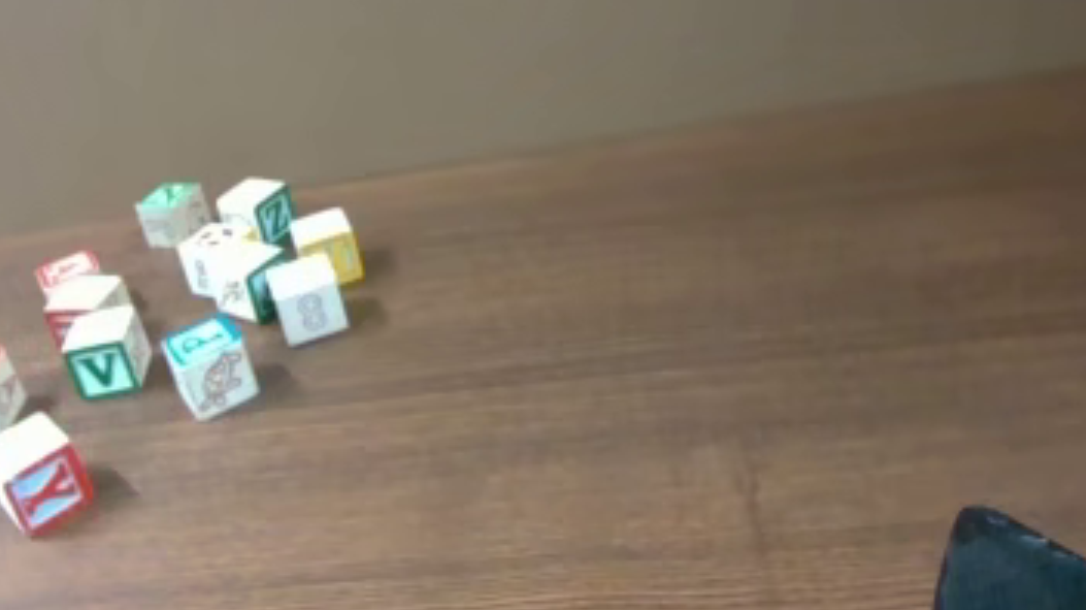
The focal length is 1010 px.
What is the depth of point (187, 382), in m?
0.431
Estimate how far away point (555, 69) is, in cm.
61.7
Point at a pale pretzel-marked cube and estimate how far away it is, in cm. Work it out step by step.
Location: (301, 280)
Edge pixels: (296, 262), (318, 336)
Size in pixels = sqrt((318 - 296)**2 + (336 - 262)**2) = 77 px
True size ~ 3.7 cm
Depth = focal length * true size / size in pixels = 1010 * 3.7 / 77 = 48.5 cm
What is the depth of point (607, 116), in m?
0.630
